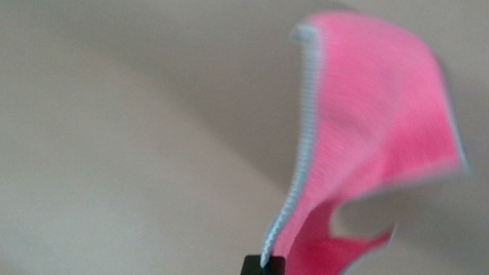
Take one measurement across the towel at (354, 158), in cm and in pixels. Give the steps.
Actual span ≈ 14.2 cm
Edges: (297, 150), (449, 172)
Span in the image = √((449 − 297)² + (172 − 150)²) = 154 px
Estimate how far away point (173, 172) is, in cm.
42.3
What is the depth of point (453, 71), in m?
0.334
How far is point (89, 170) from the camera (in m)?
0.446
